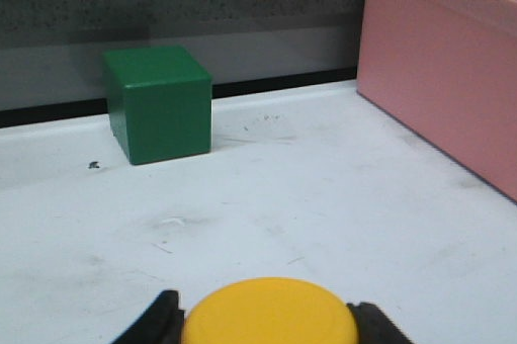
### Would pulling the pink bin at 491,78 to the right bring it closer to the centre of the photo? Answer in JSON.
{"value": "no"}

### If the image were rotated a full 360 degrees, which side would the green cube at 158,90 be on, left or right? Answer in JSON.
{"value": "left"}

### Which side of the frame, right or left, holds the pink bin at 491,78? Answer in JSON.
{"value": "right"}

